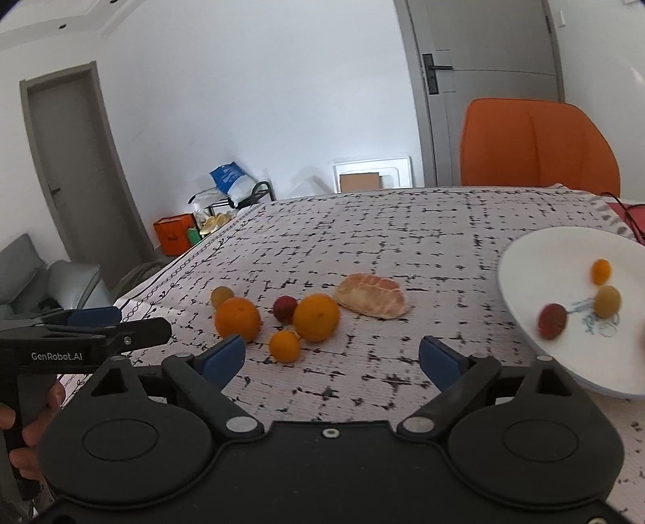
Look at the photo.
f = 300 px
Prompt: Tell me which of the tablecloth located at 403,241 and the spot at 139,441 sits nearer to the lens.
Response: The spot at 139,441

Prompt: Estimate depth: the spot at 566,134. Use cm.
Response: Roughly 55.1 cm

Prompt: The white plate located at 524,258 is how far from the camera? Use cm.
Response: Roughly 22.7 cm

